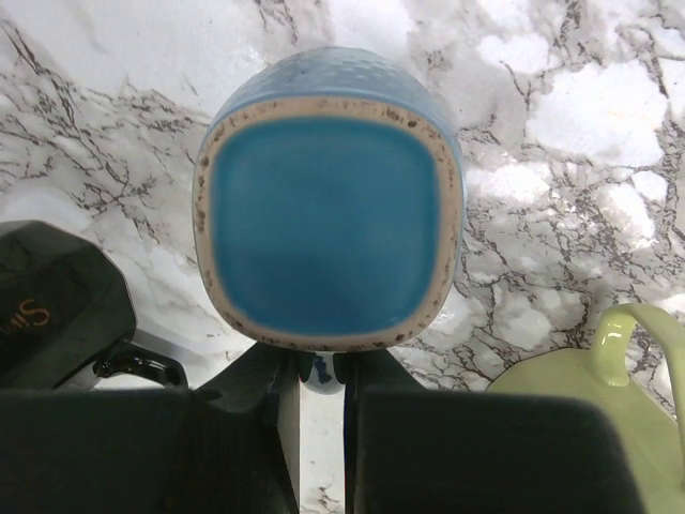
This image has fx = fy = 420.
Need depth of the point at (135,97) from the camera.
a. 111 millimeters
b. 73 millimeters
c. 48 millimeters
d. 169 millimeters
d
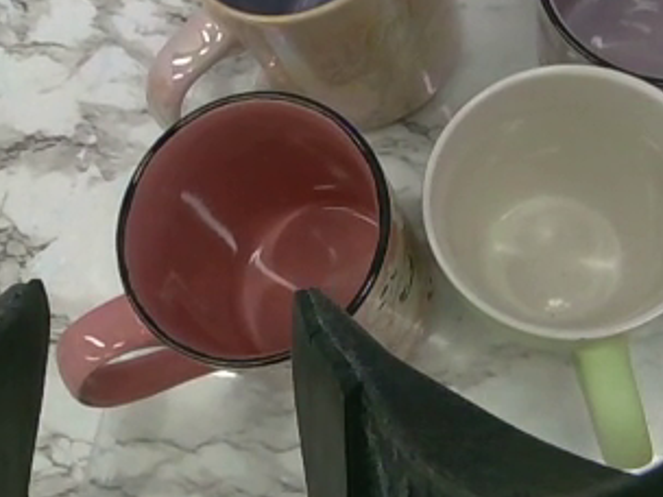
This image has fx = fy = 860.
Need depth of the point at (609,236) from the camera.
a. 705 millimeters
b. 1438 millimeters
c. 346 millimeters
c
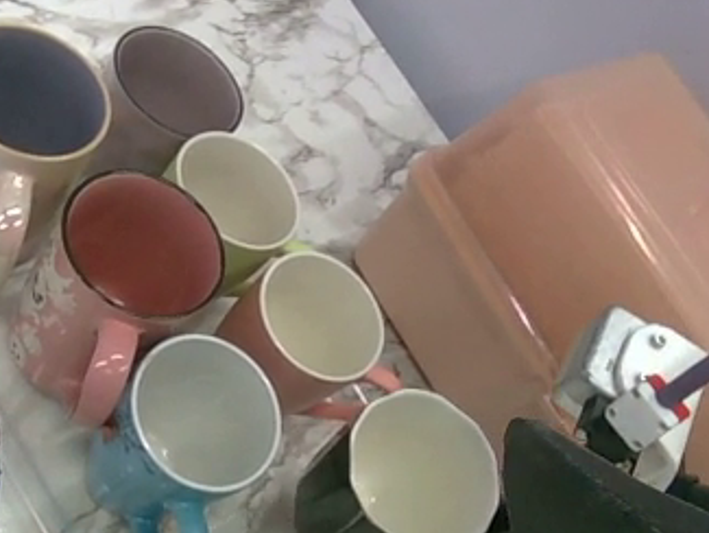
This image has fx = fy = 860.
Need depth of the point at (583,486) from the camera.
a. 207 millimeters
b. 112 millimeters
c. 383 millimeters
b
